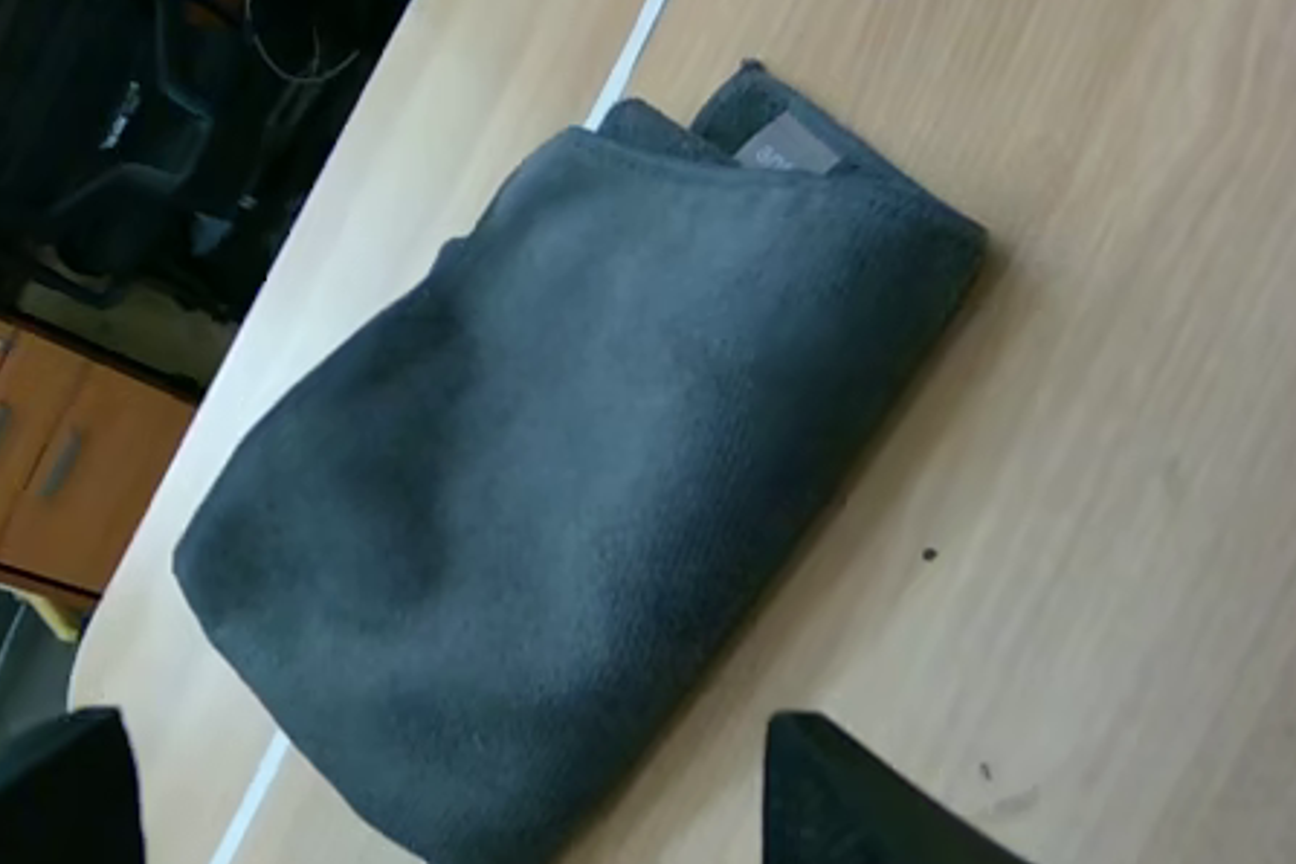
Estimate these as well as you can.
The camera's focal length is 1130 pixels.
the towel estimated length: 23.3 centimeters
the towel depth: 31.3 centimeters
